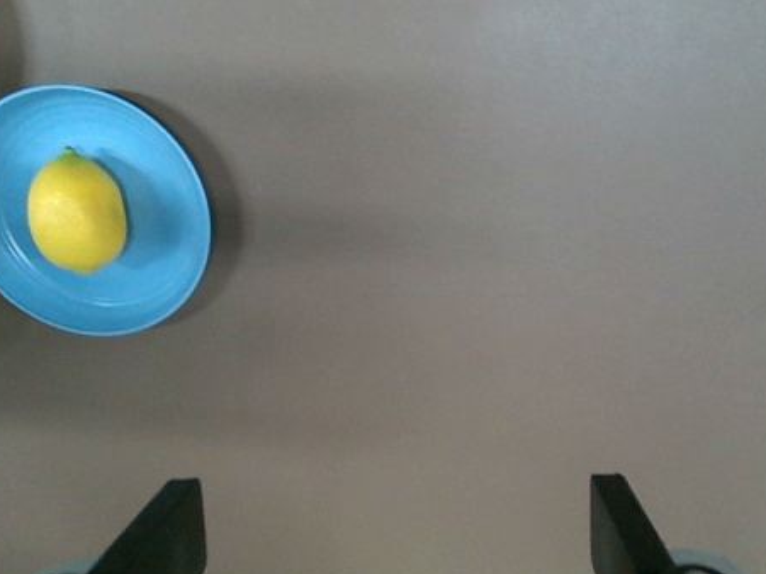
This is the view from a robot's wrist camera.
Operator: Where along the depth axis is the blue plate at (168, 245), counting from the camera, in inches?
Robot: 20 inches.
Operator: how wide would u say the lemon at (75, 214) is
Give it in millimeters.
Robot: 77 millimeters.
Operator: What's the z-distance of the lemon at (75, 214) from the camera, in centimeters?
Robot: 46 centimeters.
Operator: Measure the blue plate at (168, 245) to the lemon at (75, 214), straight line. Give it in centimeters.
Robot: 8 centimeters.
